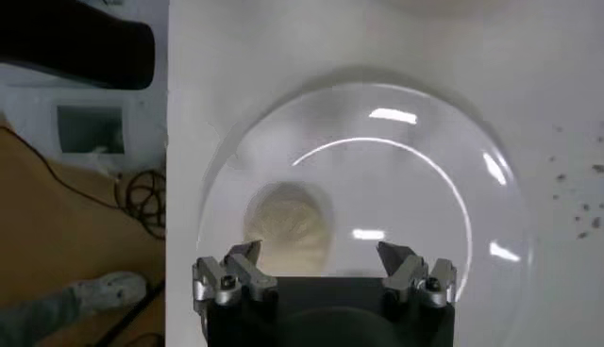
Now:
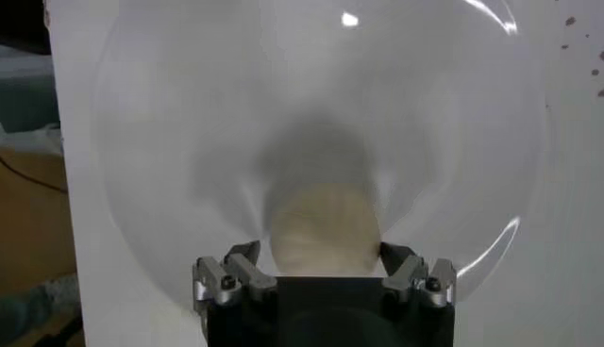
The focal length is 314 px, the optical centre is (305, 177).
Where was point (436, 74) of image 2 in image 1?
[454, 208]
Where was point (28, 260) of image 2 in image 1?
[60, 261]
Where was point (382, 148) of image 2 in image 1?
hidden
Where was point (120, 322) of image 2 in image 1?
out of view
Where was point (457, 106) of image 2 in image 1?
[467, 233]
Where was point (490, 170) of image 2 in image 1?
[488, 284]
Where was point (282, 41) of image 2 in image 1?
[340, 174]
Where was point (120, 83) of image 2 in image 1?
[220, 199]
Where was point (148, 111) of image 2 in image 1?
[236, 219]
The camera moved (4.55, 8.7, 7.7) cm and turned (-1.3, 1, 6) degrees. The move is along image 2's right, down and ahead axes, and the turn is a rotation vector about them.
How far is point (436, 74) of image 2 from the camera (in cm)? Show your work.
Match in image 1: (454, 208)
Lens distortion: small
With the camera's turn undone = (454, 208) rotated by (1.3, -1, -6) degrees = (449, 185)
Parallax in y = 185 − 74 = 111 px
Pixels from centre = 185 − 177 = 8 px
Depth = (focal length × move down − pixels from centre × move ahead) / parallax = (314 × 8.7 − 8 × 7.7) / 111 = (2731.8 − 61.6) / 111 = 2670.2 / 111 = 24.1 cm
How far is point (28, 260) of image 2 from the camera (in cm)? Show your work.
Match in image 1: (60, 261)
Lens distortion: small
With the camera's turn undone = (60, 261) rotated by (1.3, -1, -6) degrees = (63, 280)
Parallax in x = 63 − 28 = 35 px
Pixels from centre = 63 − 305 = -242 px
Depth = (focal length × move right − pixels from centre × move ahead) / parallax = (314 × 4.55 − (-242) × 7.7) / 35 = (1428.7 − (-1863.4)) / 35 = 3292.1 / 35 = 94.1 cm
